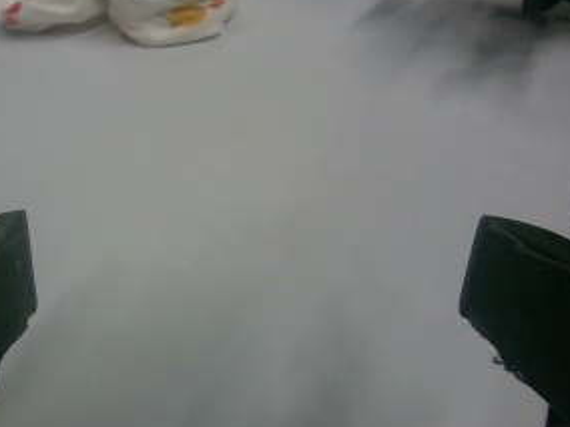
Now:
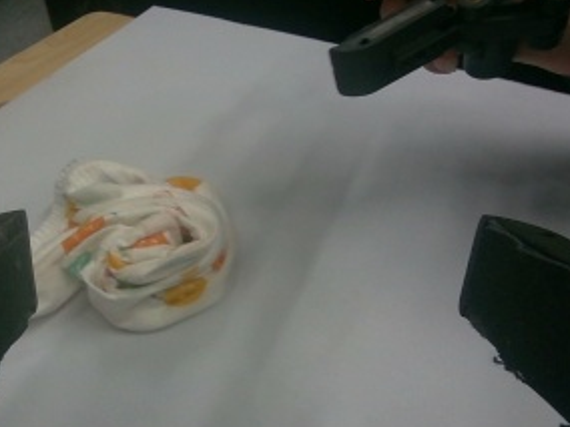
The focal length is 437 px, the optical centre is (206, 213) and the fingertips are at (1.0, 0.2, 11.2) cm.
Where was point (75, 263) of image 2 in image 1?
out of view
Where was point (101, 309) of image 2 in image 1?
[117, 17]
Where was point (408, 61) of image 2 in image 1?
out of view
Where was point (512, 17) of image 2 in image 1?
out of view
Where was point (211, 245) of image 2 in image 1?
out of view
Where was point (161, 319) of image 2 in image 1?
[165, 37]
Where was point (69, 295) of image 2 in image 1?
[93, 14]
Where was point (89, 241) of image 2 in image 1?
out of view
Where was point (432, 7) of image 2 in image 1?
out of view
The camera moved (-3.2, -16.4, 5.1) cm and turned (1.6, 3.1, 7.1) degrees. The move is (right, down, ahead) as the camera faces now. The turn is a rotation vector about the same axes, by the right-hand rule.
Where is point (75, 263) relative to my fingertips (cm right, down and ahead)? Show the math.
Same point in image 1: out of view, so can't triangulate
Depth by eye ≈ 23.3 cm
Right of the camera = (x − centre x) × depth ÷ focal length = (75 − 206) × 23.3 ÷ 437 = -7.0 cm
Down from the camera = (y − centre y) × depth ÷ focal length = (263 − 213) × 23.3 ÷ 437 = 2.7 cm
Offset = (right, down, depth) − fingertips = (-7.0, 2.7, 23.3) − (1.0, 0.2, 11.2) = (-8.0, 2.5, 12.1) cm
If I closed now, would that point be between the fingertips? no
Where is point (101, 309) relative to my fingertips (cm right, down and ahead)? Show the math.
Same point in image 1: (117, 17)
Lens distortion: small
With the camera's turn undone = (117, 17) rotated by (-1.6, -3.1, -7.1) degrees = (70, 43)
Parallax in y = 43 − 309 = -266 px
Pixels from centre = 43 − 213 = -170 px
Depth = (focal length × move down − pixels from centre × move ahead) ÷ parallax = (437 × (-16.4) − (-170) × 5.1) ÷ (-266) = (-7166.8 − (-867)) ÷ (-266) = -6299.8 ÷ (-266) = 23.7 cm
Right of the camera = (x − centre x) × depth ÷ focal length = (101 − 206) × 23.7 ÷ 437 = -5.7 cm
Down from the camera = (y − centre y) × depth ÷ focal length = (309 − 213) × 23.7 ÷ 437 = 5.2 cm
Offset = (right, down, depth) − fingertips = (-5.7, 5.2, 23.7) − (1.0, 0.2, 11.2) = (-6.7, 5.0, 12.5) cm
If I closed now, would that point be between the fingertips? no
